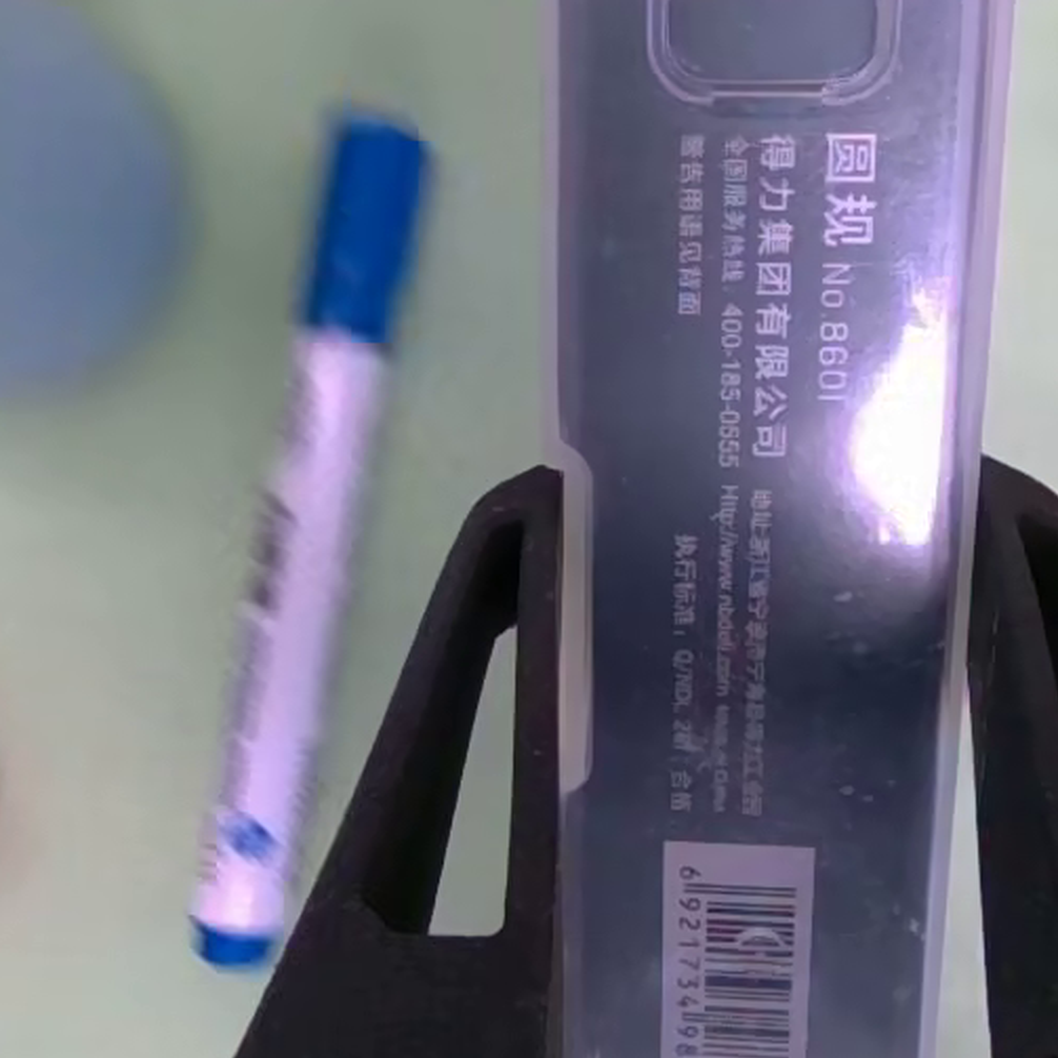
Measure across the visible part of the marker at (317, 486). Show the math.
Real size: about 14.3 cm
Endpoints: (227, 966), (386, 120)
Apparent size = sqrt((386 - 227)^2 + (966 - 120)^2) = 861 px
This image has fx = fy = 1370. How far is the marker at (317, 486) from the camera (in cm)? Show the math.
Distance from the camera = focal length * real size / apparent size = 1370 * 14.3 / 861 = 22.8 cm
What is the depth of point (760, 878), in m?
0.14
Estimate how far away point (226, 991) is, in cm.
23.8
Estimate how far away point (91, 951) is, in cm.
24.1
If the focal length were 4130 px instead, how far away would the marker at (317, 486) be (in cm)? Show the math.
Distance from the camera = focal length * real size / apparent size = 4130 * 14.3 / 861 = 68.6 cm
